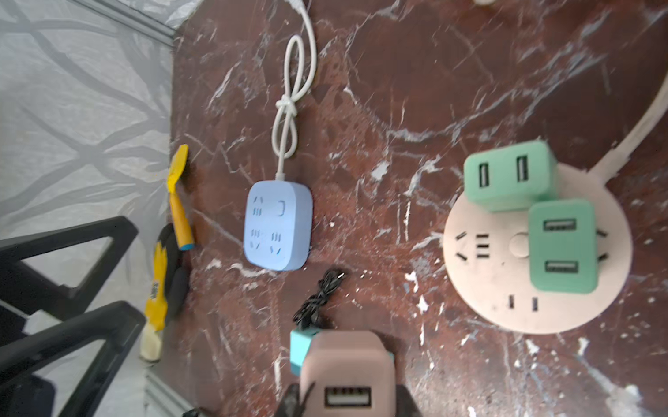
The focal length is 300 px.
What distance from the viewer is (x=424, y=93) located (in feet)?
0.89

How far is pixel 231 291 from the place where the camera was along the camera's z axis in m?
0.46

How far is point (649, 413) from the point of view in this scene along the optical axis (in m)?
0.15

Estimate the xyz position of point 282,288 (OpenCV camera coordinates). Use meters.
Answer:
(-0.065, 0.097, 0.379)

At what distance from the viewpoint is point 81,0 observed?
2.081 feet

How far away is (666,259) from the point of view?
0.16 meters

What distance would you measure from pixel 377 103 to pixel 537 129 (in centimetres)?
14.5

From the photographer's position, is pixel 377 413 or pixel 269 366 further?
pixel 269 366

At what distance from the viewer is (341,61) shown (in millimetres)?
342

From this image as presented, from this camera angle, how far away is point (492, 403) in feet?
0.68

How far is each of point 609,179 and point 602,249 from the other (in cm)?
5.0

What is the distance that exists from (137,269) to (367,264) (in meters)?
0.62

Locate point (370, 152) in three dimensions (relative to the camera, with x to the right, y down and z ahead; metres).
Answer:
(0.037, -0.052, 0.305)

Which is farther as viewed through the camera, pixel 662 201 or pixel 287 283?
pixel 287 283

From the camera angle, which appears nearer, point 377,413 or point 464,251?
point 377,413

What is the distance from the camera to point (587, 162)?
18.7 cm

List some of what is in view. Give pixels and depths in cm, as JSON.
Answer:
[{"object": "pink plug", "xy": [347, 363], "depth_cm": 7.8}]

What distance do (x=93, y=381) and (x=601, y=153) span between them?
292 mm
